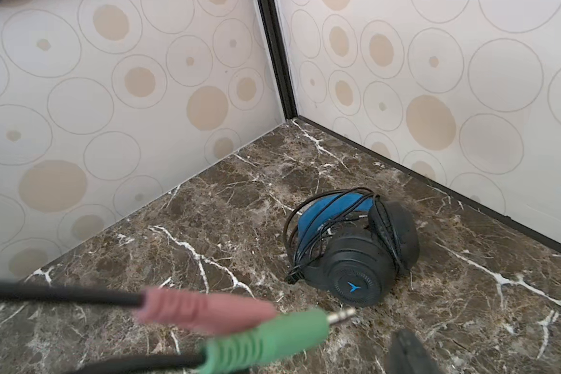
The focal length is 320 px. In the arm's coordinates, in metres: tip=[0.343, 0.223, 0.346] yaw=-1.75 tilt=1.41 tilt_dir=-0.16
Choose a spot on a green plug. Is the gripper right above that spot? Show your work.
Green plug: pixel (291, 333)
Spot straight below the gripper: (318, 347)
Offset right in the image ≈ -0.004 m
Offset up in the image ≈ -0.004 m
Image right, in the arm's axes = (cos(yaw), sin(yaw)) = (cos(-1.75), sin(-1.75)) = (-0.178, -0.984)
Image up, in the arm's axes = (-sin(yaw), cos(yaw)) = (0.984, -0.178)
Move = offset right × image right + offset up × image up = -0.004 × (-0.178, -0.984) + (-0.004) × (0.984, -0.178) = (-0.003, 0.005) m
New position = tip + move = (0.343, 0.223) + (-0.003, 0.005) = (0.340, 0.228) m
Distance to move = √((-0.003)² + 0.005²) = 0.006 m
Lined up (within 0.02 m)? 0.006 < 0.02, so yes
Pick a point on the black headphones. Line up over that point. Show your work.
Black headphones: pixel (349, 257)
Spot straight below the gripper: (318, 347)
Offset right in the image ≈ 0.008 m
Offset up in the image ≈ 0.220 m
Image right, in the arm's axes = (cos(yaw), sin(yaw)) = (cos(-1.75), sin(-1.75)) = (-0.178, -0.984)
Image up, in the arm's axes = (-sin(yaw), cos(yaw)) = (0.984, -0.178)
Move = offset right × image right + offset up × image up = 0.008 × (-0.178, -0.984) + 0.220 × (0.984, -0.178) = (0.215, -0.047) m
New position = tip + move = (0.343, 0.223) + (0.215, -0.047) = (0.558, 0.176) m
Distance to move = √(0.215² + (-0.047)²) = 0.220 m
Already lined up (within 0.02 m)? 0.220 ≥ 0.02, so no
